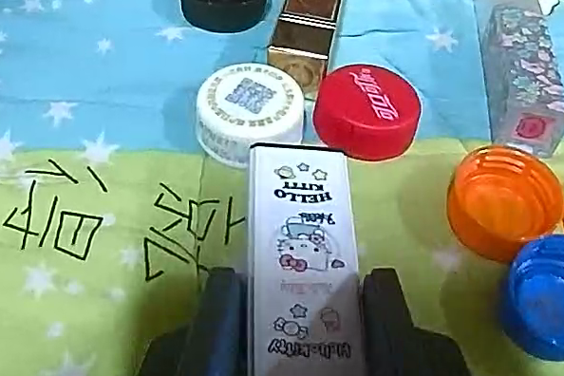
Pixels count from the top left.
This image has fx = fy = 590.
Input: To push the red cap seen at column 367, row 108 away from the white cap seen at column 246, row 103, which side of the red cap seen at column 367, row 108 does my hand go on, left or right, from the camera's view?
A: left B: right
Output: A: left
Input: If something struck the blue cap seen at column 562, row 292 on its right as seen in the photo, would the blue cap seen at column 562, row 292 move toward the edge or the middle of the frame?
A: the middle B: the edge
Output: A: the middle
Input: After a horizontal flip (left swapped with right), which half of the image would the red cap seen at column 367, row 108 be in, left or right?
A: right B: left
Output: B: left
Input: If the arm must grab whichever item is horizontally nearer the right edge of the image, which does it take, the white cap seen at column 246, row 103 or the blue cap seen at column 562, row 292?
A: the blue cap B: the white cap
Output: A: the blue cap
